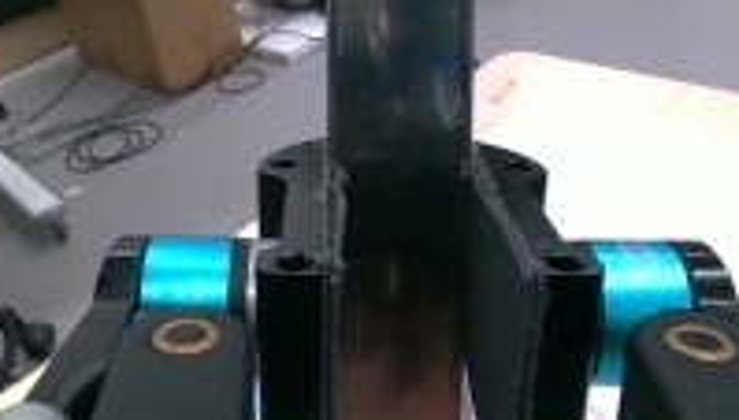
Input: Give the range difference of the spot at [50, 35] relative to the spot at [458, 202].
a. 2.35 m b. 0.33 m c. 0.64 m d. 1.22 m
Output: a
Input: Does the spot at [213, 27] lie beyond 0.9 m of the camera?
a. No b. Yes
Output: b
Input: depth from camera for the spot at [68, 191]
a. 0.34 m b. 0.59 m c. 1.03 m d. 1.79 m
Output: d
Input: What's the z-distance of the spot at [94, 217] from the camera?
a. 0.83 m b. 1.69 m
Output: b
Input: Guess how far the spot at [5, 102] is from the lens.
a. 2.23 m b. 1.02 m
Output: a
Input: Let me check the distance from the spot at [94, 217] to the spot at [246, 109].
a. 0.24 m b. 1.10 m c. 0.52 m d. 0.11 m
Output: c
